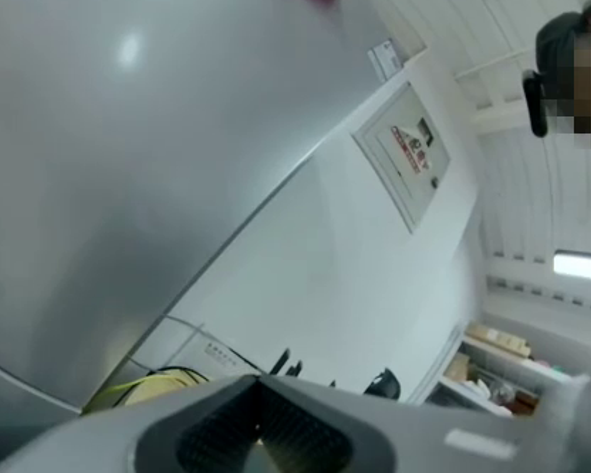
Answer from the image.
**Given the surface at <320, 112> and the surface at <152, 102>, return the one farther from the camera. Use a full sentence.**
For the surface at <320, 112> versus the surface at <152, 102>, the deeper object is the surface at <320, 112>.

**The surface at <122, 310> or the surface at <88, 276>: which one is farther away from the camera? Use a full sentence.**
Between the surface at <122, 310> and the surface at <88, 276>, the greater distance from the camera belongs to the surface at <122, 310>.

**The surface at <117, 212> — depth? (in mm) Use a full sentence.**
From the viewpoint of this photo, the surface at <117, 212> is 153 millimeters away.

**Which one is less deep in the scene, the surface at <301, 335> or the surface at <205, 159>? Use a full sentence.**
Of the surface at <205, 159> and the surface at <301, 335>, the one nearer the lens is the surface at <205, 159>.

